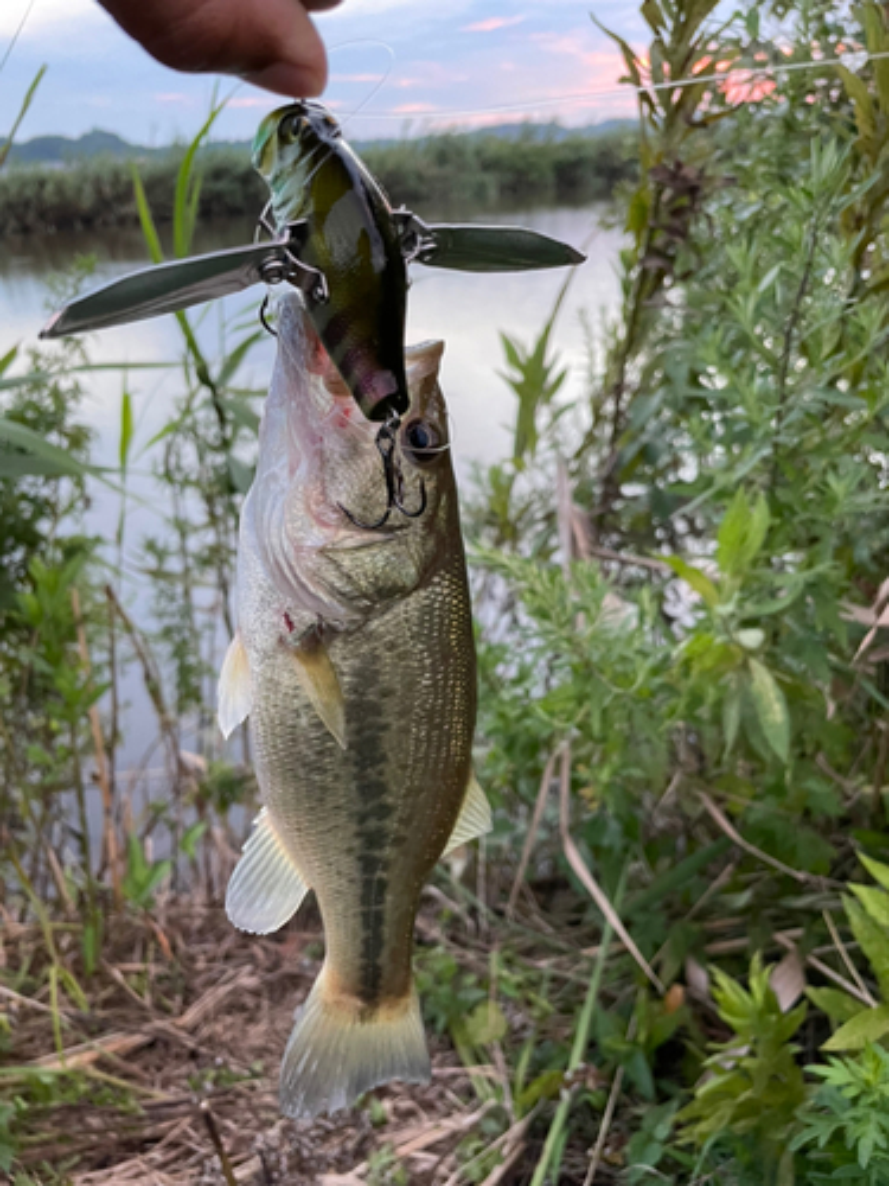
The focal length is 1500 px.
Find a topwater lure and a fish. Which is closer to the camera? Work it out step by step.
Topwater lure: pixel (325, 266), depth ≈ 40.0 cm
Fish: pixel (354, 708), depth ≈ 52.0 cm
Compare the depths: 40.0 < 52.0
Answer: topwater lure
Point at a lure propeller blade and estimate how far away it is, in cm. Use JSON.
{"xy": [169, 288], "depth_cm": 38.1}
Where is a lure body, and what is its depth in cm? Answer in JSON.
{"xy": [342, 250], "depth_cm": 39.6}
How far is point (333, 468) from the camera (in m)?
0.496
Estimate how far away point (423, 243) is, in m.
0.428
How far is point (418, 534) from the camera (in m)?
0.505
